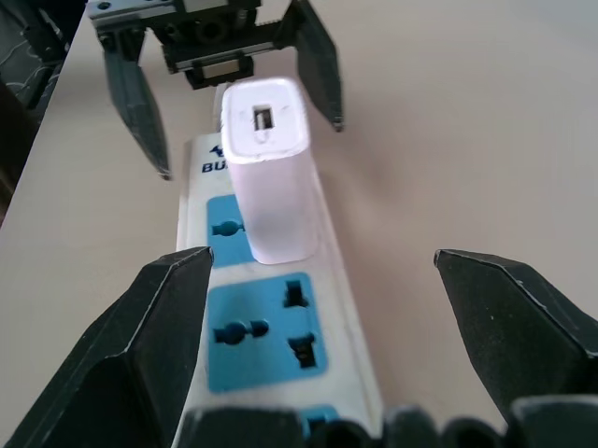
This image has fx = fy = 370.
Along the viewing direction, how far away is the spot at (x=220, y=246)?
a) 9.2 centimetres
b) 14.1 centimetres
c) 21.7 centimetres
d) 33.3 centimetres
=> b) 14.1 centimetres
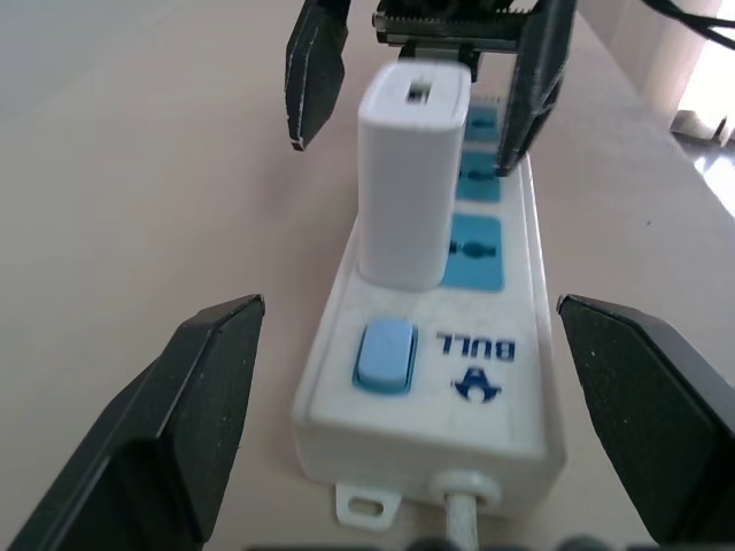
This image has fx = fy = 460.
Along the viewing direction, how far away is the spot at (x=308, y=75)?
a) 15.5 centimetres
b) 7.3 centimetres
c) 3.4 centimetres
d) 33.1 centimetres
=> a) 15.5 centimetres
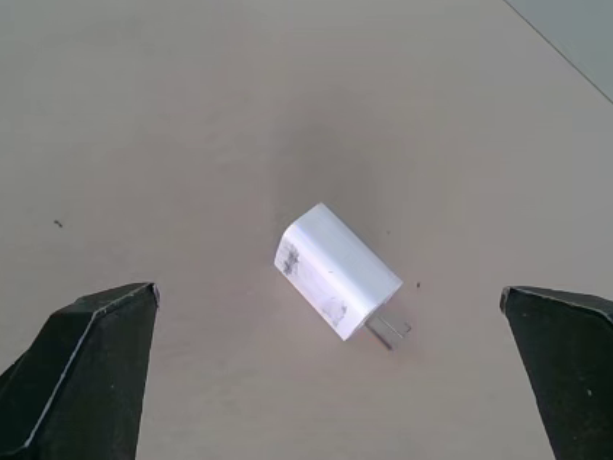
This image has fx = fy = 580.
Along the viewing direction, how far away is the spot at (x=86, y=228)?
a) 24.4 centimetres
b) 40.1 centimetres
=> a) 24.4 centimetres
